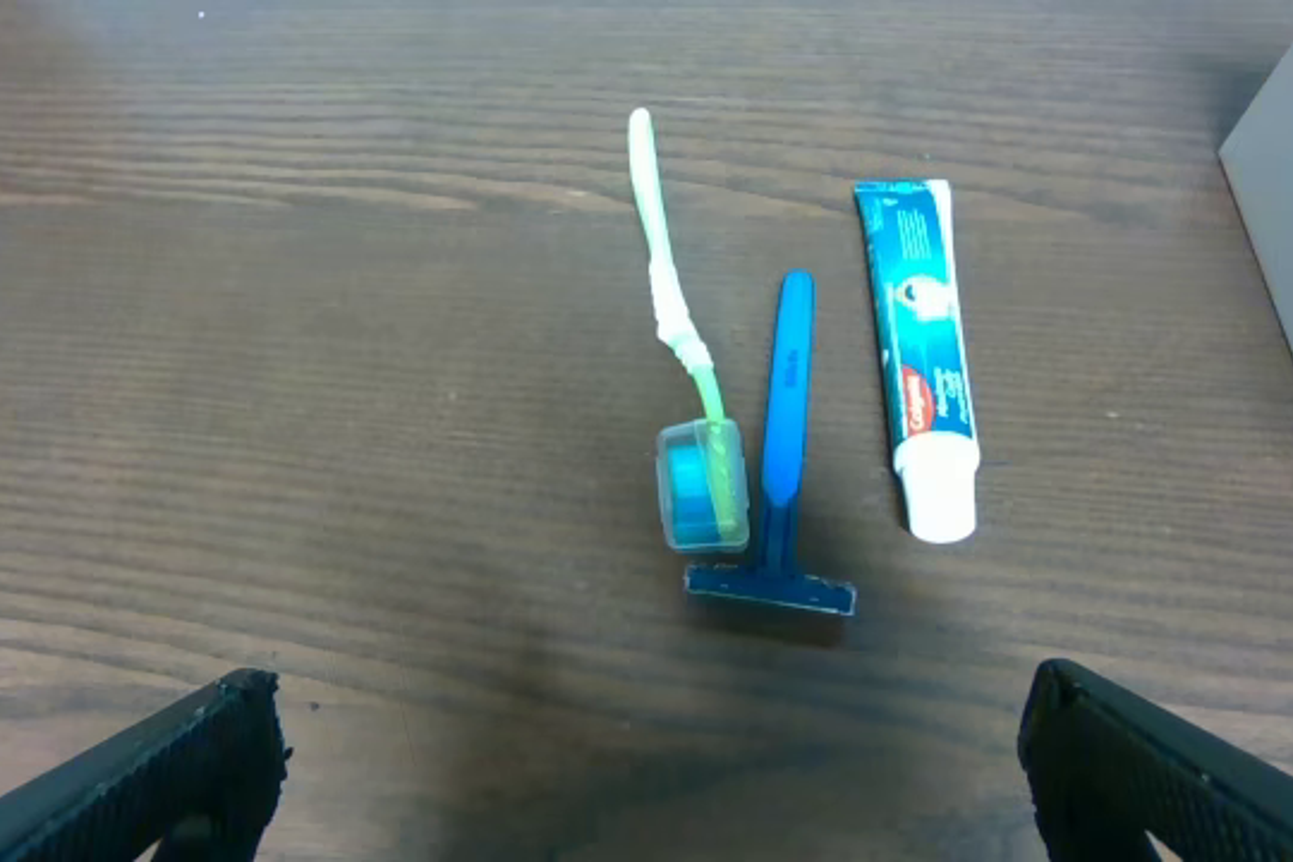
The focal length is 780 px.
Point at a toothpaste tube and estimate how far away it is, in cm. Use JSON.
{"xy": [903, 204], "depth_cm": 25.7}
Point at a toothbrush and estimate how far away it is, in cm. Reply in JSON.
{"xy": [674, 324], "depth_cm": 25.1}
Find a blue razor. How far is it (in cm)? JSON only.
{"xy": [765, 583], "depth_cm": 19.5}
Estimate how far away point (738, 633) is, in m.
0.20
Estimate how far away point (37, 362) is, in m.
0.26
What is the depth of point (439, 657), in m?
0.20
